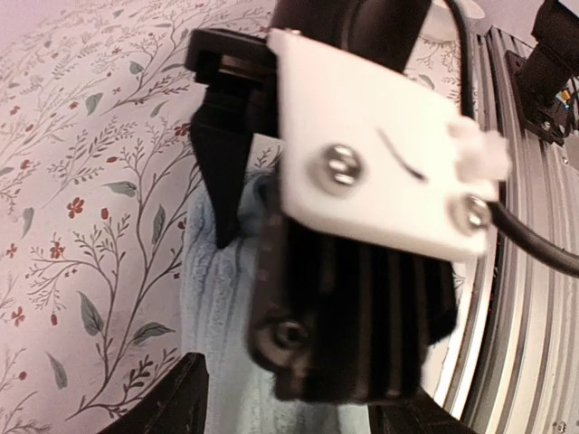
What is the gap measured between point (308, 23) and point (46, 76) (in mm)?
373

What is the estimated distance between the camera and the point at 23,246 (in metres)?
0.175

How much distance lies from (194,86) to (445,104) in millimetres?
250

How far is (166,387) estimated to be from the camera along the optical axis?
0.069 meters

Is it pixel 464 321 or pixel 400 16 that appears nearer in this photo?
pixel 400 16

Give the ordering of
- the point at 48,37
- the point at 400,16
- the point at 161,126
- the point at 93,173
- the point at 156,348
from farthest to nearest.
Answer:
the point at 48,37 > the point at 161,126 > the point at 93,173 > the point at 156,348 > the point at 400,16

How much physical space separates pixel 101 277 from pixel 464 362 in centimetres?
24.7

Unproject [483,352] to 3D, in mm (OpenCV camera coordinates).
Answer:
(138, 98, 171)

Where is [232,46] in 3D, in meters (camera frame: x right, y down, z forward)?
(-0.016, -0.049, 0.081)

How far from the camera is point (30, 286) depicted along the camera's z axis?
16.2 cm

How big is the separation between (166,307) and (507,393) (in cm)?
22.9

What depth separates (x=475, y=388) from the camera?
15.8cm

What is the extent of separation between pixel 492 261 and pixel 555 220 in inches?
3.75

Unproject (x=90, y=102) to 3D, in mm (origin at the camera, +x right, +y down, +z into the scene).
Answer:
(-194, -109, 249)

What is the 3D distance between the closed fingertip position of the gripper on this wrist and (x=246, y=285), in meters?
0.053

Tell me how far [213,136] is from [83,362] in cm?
16.0

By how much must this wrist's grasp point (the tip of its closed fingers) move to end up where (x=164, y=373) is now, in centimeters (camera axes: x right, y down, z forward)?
(-6.9, 3.9, 5.5)

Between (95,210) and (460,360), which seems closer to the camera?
(460,360)

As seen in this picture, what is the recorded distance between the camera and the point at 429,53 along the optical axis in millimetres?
320

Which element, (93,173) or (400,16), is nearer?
(400,16)

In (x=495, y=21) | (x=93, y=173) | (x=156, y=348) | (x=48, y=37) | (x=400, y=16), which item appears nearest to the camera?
(x=400, y=16)

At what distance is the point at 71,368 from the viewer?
141 millimetres

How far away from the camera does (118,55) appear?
28.9 centimetres

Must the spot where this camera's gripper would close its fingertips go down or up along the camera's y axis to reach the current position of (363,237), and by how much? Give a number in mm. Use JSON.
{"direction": "up", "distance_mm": 48}

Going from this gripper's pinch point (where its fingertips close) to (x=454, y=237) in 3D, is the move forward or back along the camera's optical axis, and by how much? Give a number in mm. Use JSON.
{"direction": "back", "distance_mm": 50}

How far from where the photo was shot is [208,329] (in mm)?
132

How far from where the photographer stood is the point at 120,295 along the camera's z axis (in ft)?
0.550
